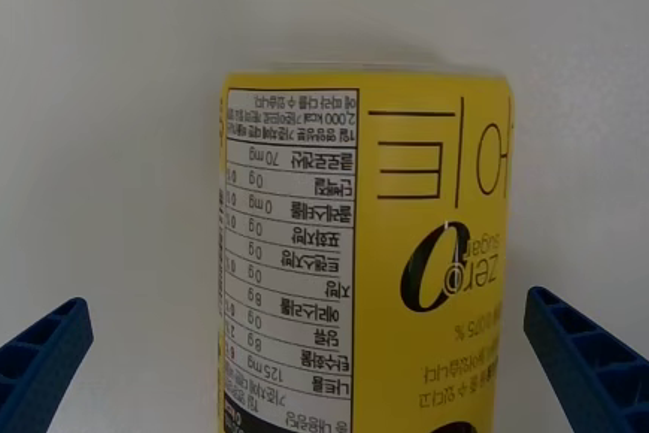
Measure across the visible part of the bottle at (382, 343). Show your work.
Physical size ≈ 5.9 cm
Opposite edges: (219, 342), (498, 345)
Size in the image = √((498 − 219)² + (345 − 342)²) = 279 px
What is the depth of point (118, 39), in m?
0.167
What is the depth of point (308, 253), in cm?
10.7
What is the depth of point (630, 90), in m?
0.147
